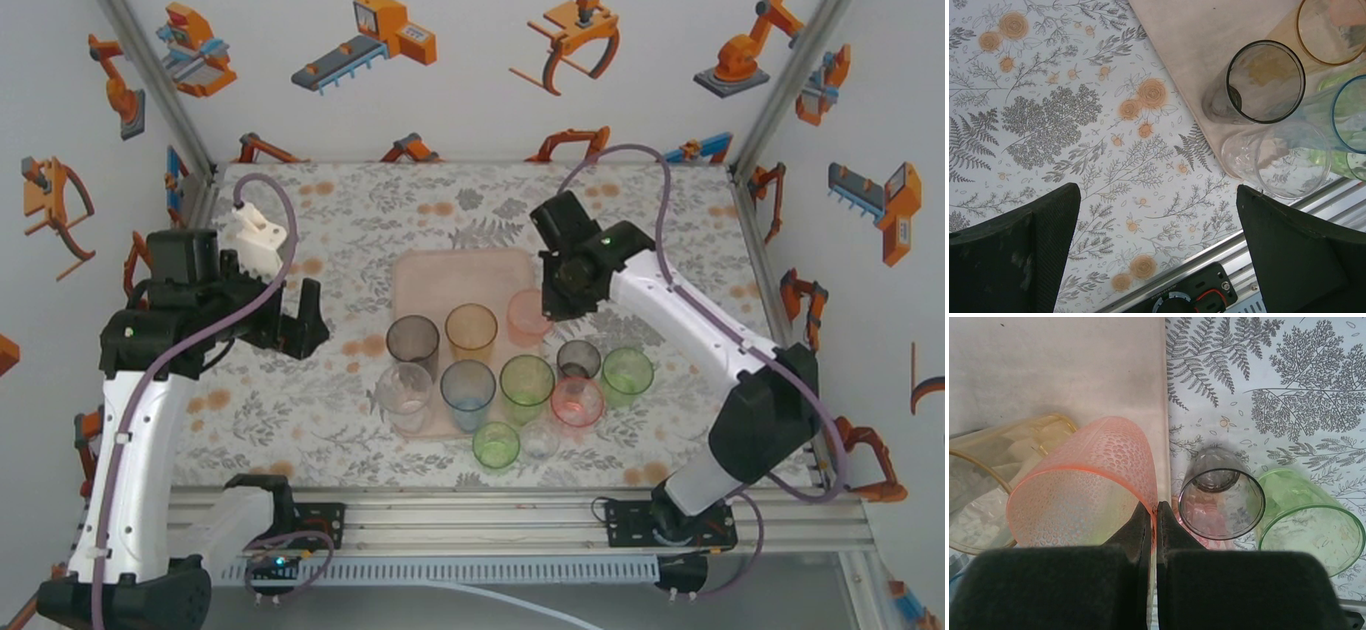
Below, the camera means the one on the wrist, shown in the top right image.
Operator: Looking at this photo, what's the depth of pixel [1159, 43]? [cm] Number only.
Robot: 38.0
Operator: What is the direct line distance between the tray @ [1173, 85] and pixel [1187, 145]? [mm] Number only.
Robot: 95
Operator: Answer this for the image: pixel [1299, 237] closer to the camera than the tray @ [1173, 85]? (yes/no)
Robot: yes
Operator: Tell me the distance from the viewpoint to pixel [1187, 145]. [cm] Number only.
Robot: 39.3
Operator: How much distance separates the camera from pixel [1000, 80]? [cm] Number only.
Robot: 36.6
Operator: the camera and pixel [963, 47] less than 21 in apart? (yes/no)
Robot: yes
